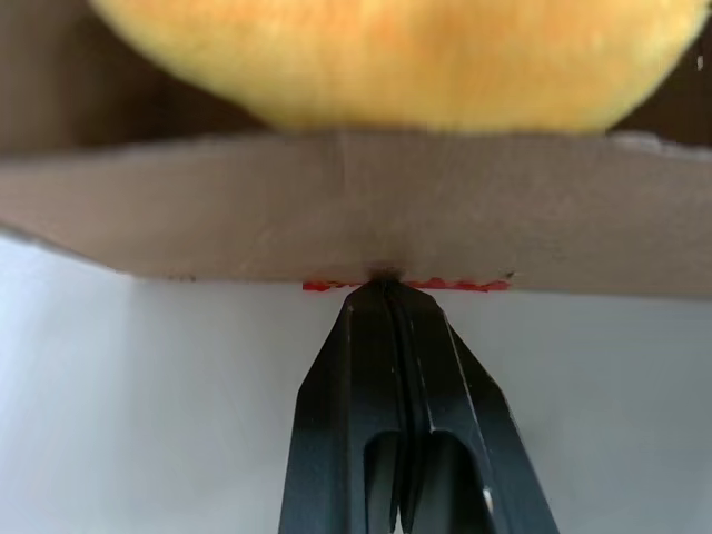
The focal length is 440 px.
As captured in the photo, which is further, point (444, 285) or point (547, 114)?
point (444, 285)

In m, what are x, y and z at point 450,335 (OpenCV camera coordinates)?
(0.015, 0.011, 0.070)

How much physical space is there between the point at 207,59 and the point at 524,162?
0.161ft

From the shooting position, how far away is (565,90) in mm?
60

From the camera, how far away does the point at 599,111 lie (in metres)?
0.06

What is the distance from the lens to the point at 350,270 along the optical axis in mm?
89

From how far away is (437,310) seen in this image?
0.237 feet

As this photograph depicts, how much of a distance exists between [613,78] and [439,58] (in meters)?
0.03

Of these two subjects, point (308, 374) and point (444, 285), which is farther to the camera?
point (444, 285)

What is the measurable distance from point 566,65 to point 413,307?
42 mm

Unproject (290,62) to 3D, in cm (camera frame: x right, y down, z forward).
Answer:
(-0.9, -2.9, 6.1)

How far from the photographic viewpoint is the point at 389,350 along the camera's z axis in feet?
0.22

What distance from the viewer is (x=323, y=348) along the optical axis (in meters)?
0.07

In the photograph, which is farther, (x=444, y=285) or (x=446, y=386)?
(x=444, y=285)

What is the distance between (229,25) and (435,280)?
62 millimetres

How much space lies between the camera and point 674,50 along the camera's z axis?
0.212 ft

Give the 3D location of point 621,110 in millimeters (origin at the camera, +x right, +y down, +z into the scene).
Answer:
(41, -24, 66)

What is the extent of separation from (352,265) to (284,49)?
0.04 m

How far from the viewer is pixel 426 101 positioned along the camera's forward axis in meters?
0.06

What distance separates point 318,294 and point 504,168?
0.05 m

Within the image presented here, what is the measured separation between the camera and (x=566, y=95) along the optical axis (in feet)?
0.20
